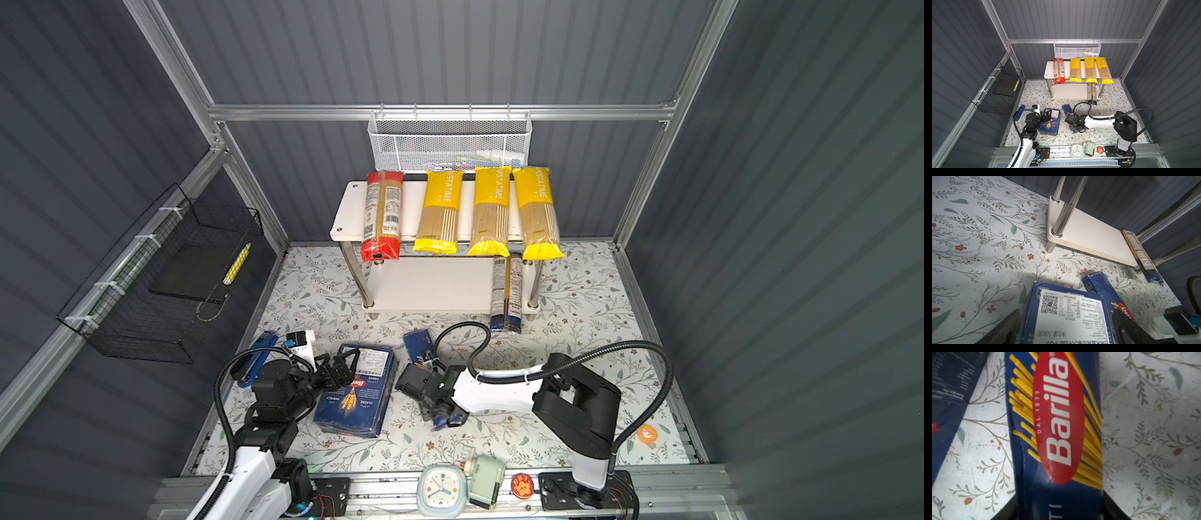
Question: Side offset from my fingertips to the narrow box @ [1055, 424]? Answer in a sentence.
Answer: The horizontal offset in the image from the tool tip to the narrow box @ [1055, 424] is 3 millimeters left.

